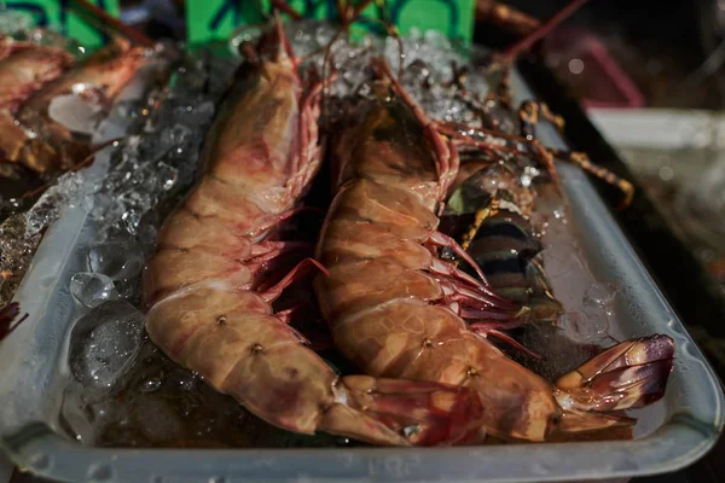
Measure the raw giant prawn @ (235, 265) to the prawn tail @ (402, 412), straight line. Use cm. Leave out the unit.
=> 11.3
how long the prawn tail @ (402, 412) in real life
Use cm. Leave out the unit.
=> 5.5
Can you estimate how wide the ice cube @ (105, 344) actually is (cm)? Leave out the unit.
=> 2.8
